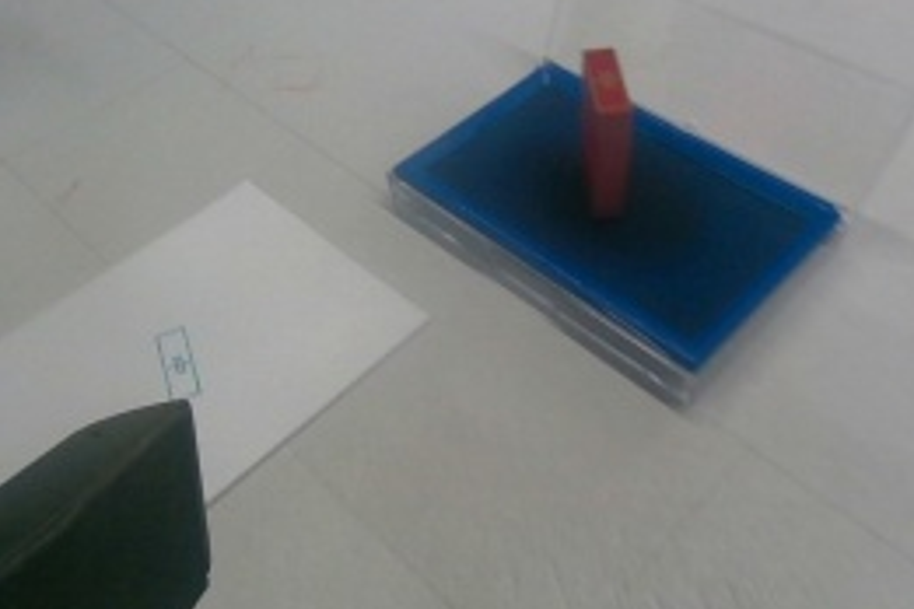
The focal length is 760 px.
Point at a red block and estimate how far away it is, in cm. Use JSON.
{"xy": [604, 131], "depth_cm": 22.6}
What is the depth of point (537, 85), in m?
0.30
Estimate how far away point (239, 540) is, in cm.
21.4
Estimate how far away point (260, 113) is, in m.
0.32
